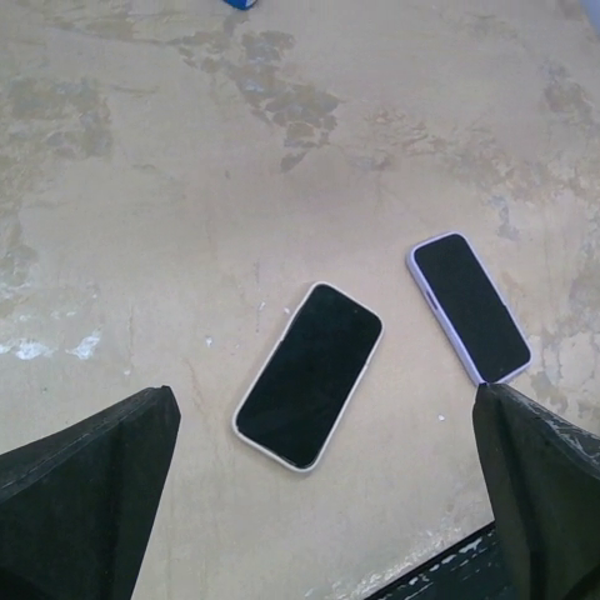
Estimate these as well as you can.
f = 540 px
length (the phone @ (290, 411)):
15 centimeters
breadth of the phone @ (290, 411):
7 centimeters
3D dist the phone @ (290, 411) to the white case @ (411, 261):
19 centimeters
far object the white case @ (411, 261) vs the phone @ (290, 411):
The white case
